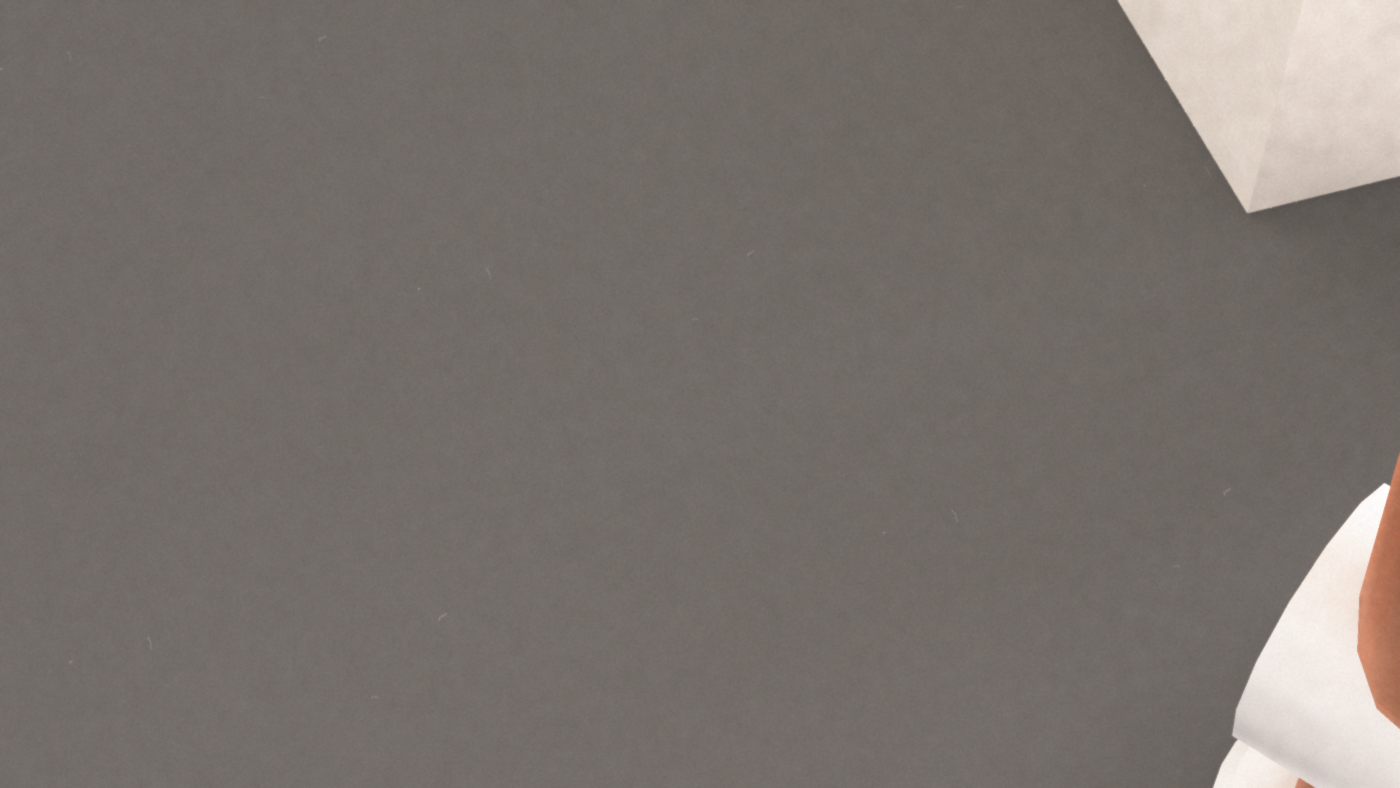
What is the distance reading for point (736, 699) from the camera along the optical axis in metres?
0.81

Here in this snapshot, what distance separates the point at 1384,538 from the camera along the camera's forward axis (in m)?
0.65

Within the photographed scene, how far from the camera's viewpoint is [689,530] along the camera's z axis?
0.85 meters

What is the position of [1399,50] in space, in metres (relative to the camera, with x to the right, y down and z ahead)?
(0.201, -0.099, 0.893)

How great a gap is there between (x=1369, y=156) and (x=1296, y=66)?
5.9 cm

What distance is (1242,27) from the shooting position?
35.52 inches

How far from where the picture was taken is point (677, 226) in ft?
3.01

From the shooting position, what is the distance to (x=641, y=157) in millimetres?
934

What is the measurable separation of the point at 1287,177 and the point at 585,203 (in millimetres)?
208

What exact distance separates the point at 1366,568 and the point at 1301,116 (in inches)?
9.64

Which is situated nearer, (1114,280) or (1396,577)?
(1396,577)

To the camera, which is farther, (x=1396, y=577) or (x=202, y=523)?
(x=202, y=523)

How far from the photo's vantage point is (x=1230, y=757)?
77.2cm

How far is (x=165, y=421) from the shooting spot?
86.4 cm

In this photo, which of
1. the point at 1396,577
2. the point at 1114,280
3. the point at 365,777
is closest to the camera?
the point at 1396,577

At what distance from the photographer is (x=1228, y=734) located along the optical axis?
81.4 cm

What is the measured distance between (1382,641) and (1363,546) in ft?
0.11

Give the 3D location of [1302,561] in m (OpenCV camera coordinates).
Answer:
(0.165, 0.046, 0.850)

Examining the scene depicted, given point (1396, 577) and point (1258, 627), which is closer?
point (1396, 577)

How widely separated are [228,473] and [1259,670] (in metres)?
0.30

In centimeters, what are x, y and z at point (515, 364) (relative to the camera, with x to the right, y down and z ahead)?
(-5.2, -0.8, 88.2)

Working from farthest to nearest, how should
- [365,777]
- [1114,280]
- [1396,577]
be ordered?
[1114,280] > [365,777] > [1396,577]
